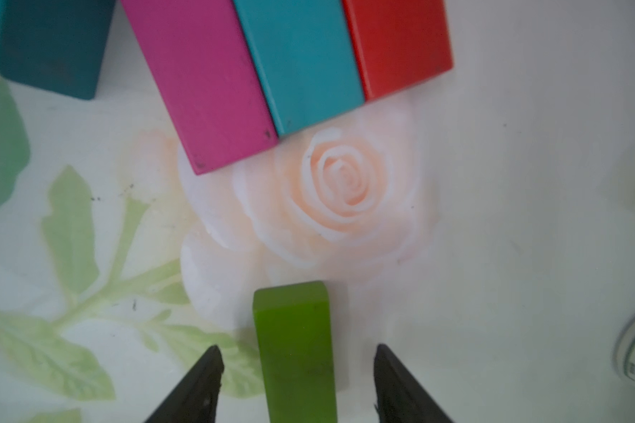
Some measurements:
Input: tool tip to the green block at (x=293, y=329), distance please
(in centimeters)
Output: 0.9cm
